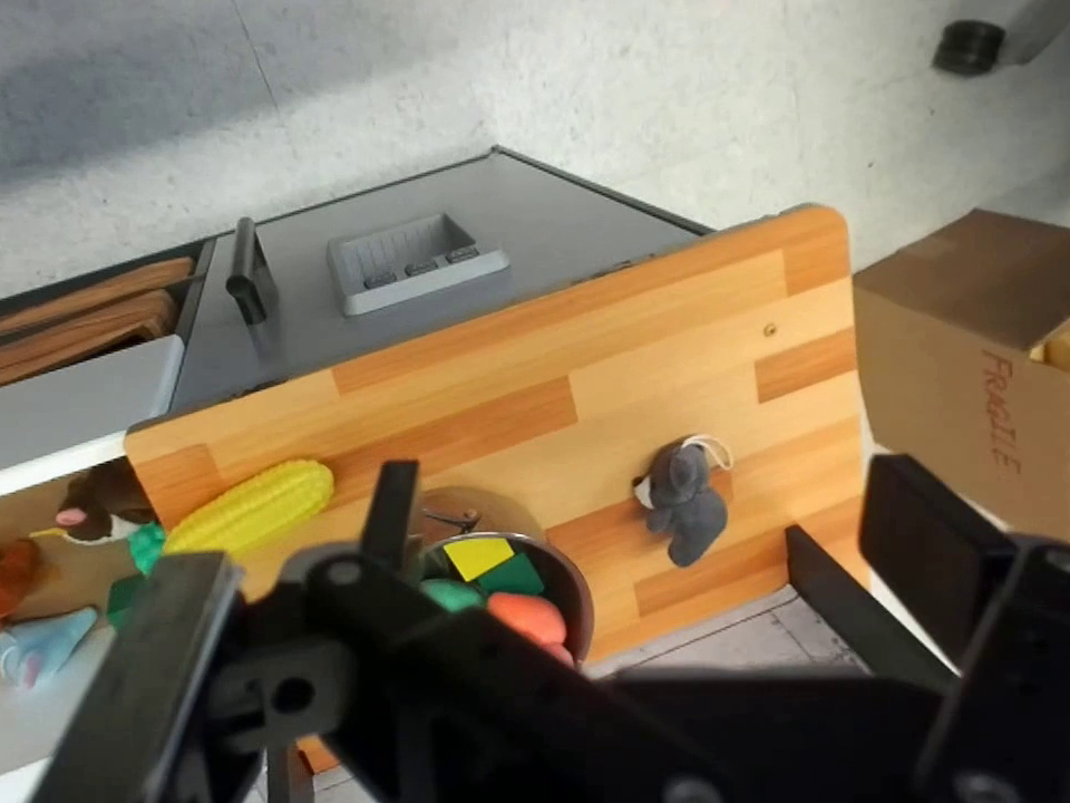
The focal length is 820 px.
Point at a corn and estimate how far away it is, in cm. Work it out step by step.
Location: (264, 505)
Edges: (234, 487), (264, 542)
Size in the image = sqrt((264 - 234)**2 + (542 - 487)**2) = 63 px
Real size ~ 3.1 cm
Depth = focal length * real size / size in the image = 820 * 3.1 / 63 = 40.3 cm
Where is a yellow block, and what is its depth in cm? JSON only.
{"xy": [477, 553], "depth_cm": 44.3}
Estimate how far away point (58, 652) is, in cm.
50.5
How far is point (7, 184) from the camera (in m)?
0.84
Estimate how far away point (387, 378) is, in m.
0.42
